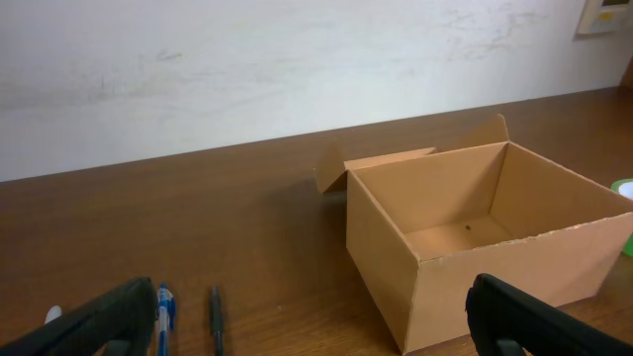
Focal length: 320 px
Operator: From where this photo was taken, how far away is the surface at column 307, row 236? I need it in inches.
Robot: 15.1 inches
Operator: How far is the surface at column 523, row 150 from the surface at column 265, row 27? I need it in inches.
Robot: 16.9 inches
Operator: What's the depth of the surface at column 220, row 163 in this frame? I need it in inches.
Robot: 21.9 inches
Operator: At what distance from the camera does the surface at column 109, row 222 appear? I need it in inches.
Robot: 16.7 inches
